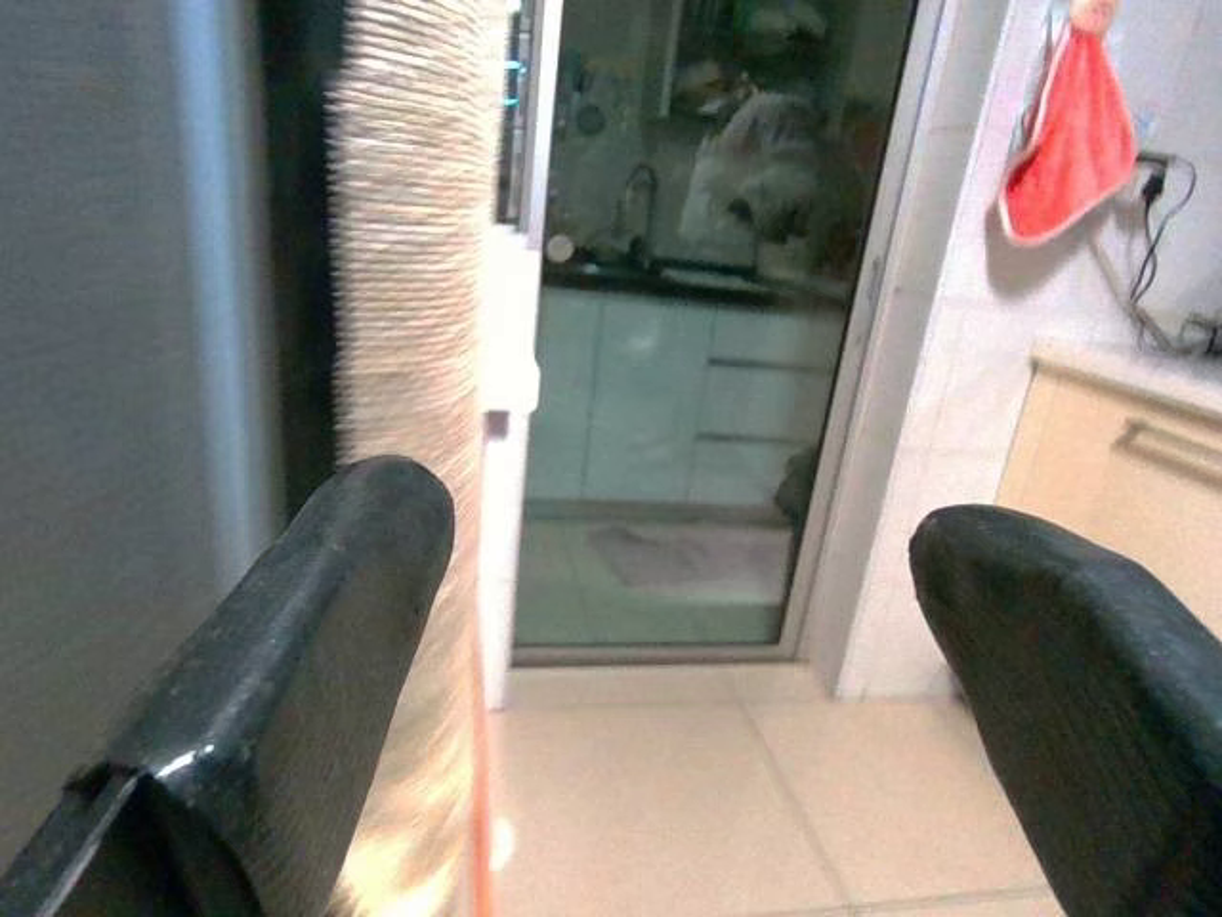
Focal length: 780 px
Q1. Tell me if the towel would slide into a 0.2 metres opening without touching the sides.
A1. Yep

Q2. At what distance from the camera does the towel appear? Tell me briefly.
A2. It's 1.068 metres away.

